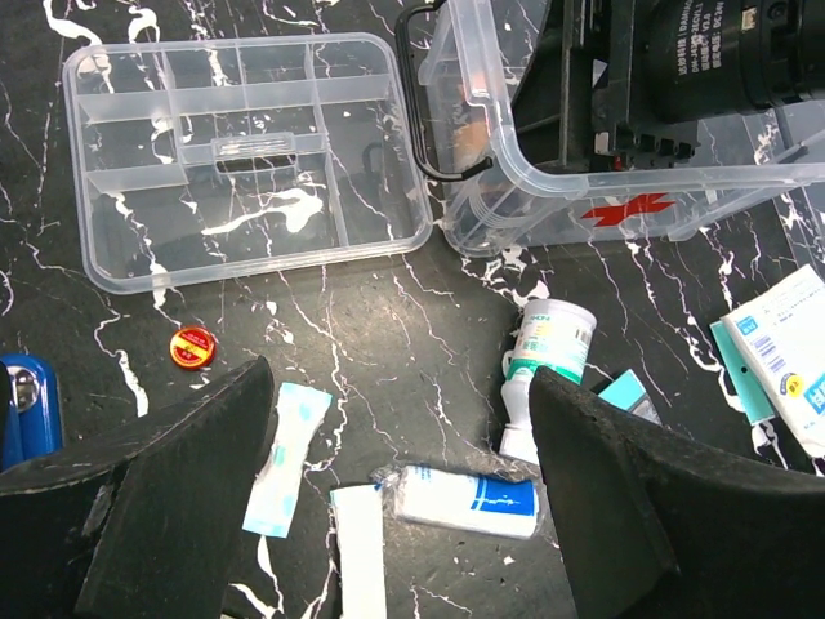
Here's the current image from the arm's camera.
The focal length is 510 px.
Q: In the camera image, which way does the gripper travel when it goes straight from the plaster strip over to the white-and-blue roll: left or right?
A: right
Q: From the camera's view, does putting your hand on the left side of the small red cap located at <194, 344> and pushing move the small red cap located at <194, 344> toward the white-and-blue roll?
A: yes
